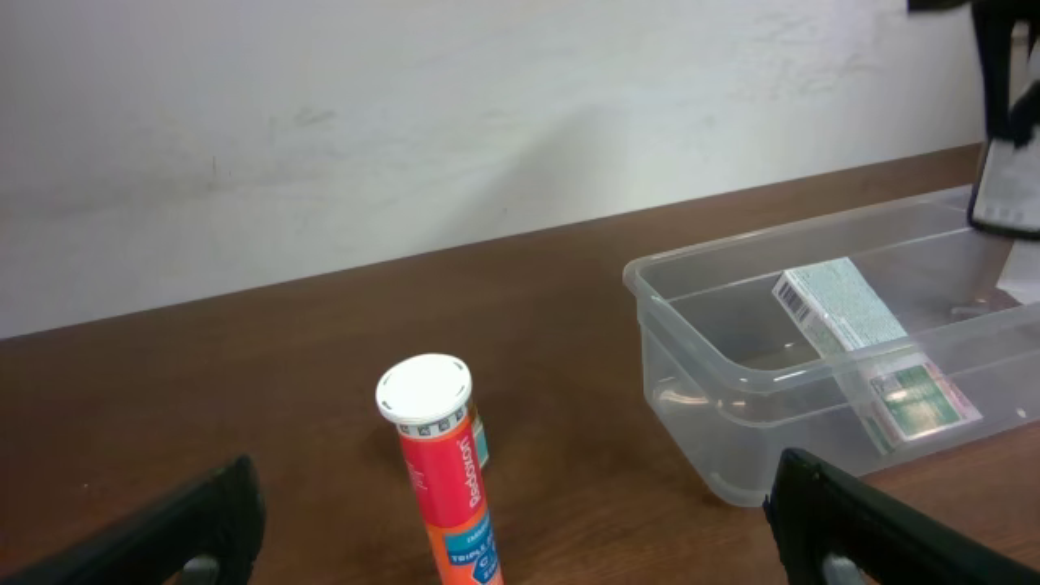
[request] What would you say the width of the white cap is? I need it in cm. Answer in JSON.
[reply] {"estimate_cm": 3.2}
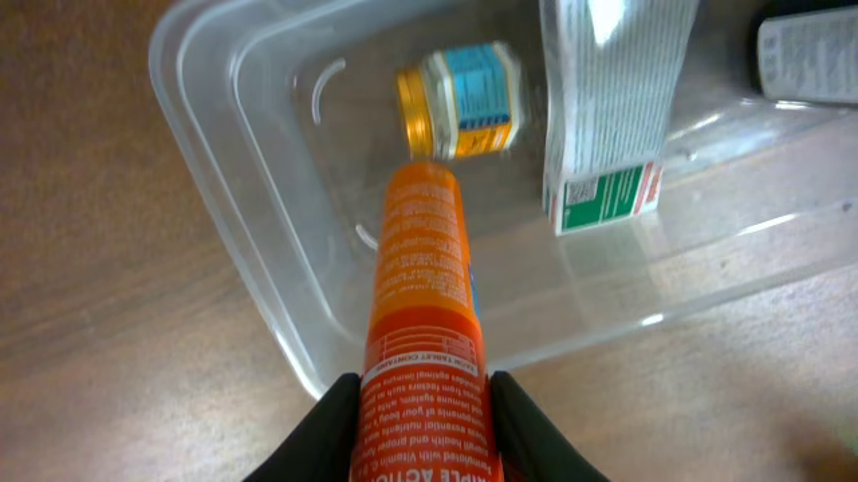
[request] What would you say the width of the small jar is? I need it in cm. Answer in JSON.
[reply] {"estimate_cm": 4.7}
